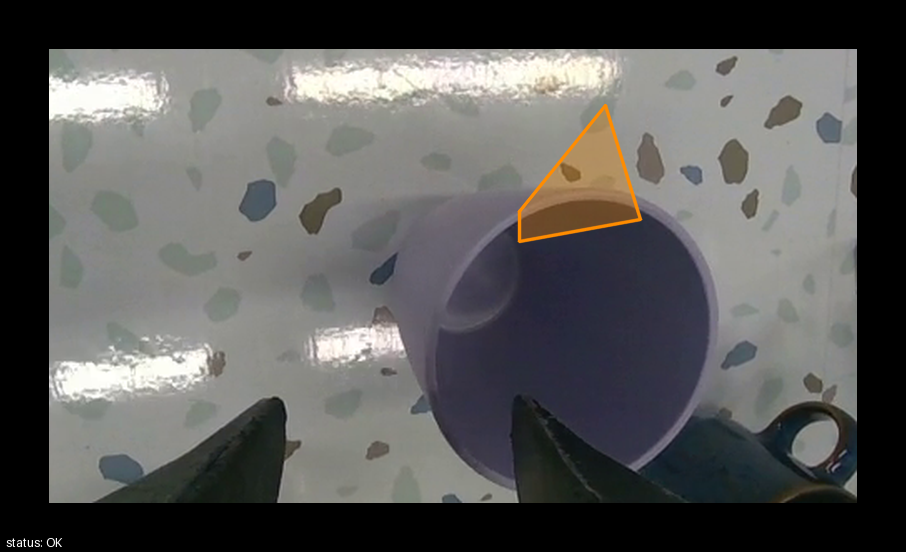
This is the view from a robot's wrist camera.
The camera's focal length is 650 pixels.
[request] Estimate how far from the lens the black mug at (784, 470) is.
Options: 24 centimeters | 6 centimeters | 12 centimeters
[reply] 24 centimeters
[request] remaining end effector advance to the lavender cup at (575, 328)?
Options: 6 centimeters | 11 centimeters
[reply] 6 centimeters
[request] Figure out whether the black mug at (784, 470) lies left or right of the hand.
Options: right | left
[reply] right
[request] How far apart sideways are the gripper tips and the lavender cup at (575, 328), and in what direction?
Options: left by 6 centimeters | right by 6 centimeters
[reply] right by 6 centimeters
